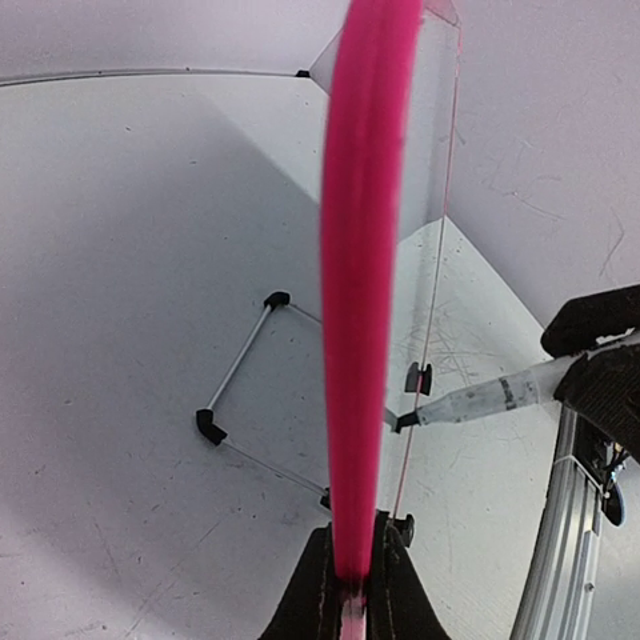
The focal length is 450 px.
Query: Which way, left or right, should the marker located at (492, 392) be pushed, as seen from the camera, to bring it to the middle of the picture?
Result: Left.
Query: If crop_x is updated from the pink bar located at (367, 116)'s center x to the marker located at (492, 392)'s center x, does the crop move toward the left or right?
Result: Right.
